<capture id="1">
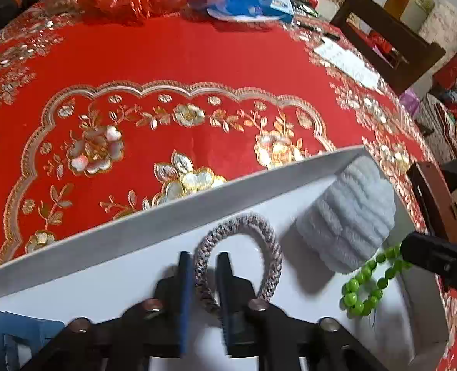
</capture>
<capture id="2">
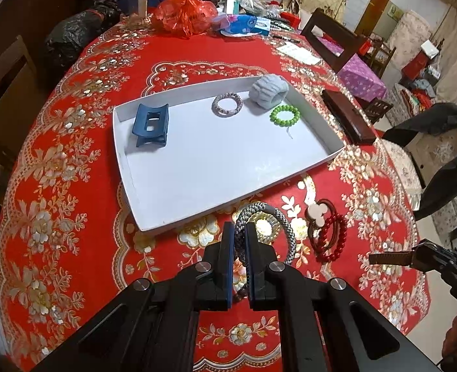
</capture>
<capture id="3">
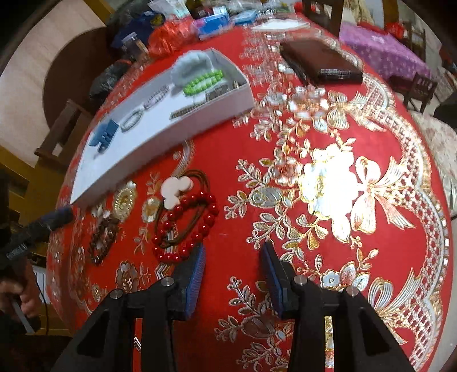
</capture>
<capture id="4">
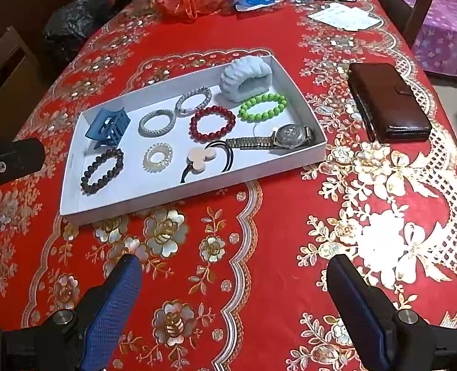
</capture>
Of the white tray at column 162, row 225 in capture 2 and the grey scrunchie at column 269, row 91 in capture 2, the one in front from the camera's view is the white tray.
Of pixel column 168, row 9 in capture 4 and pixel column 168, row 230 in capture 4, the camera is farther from pixel column 168, row 9 in capture 4.
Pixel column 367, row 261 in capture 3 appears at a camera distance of 96 mm.
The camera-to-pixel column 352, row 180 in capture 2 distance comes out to 310 mm.
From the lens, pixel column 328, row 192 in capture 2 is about 288 mm away.
